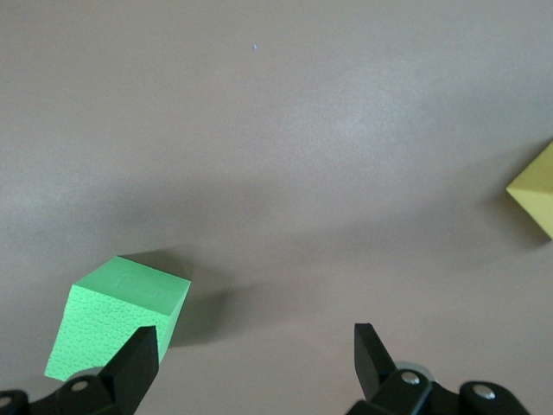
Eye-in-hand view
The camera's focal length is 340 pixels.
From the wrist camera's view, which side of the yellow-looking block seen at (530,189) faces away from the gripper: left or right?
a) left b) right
b) right
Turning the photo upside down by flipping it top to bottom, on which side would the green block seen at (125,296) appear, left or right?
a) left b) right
a) left
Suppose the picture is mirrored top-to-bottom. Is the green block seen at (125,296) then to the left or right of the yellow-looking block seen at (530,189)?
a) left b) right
a) left
